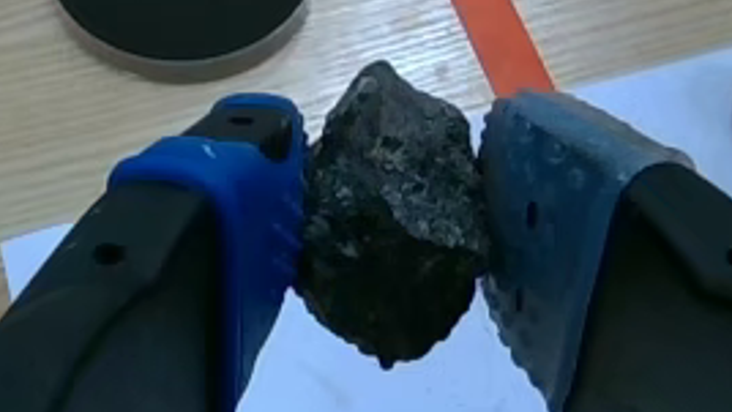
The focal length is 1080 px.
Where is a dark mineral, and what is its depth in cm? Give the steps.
Pixel: (391, 260)
Edges: (309, 166), (479, 275)
Apparent size = sqrt((479 - 309)^2 + (275 - 166)^2) = 202 px
Real size: about 2.5 cm
Depth = focal length * real size / apparent size = 1080 * 2.5 / 202 = 13.4 cm
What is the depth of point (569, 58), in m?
0.344
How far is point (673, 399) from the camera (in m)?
0.102
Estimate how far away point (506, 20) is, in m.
0.349
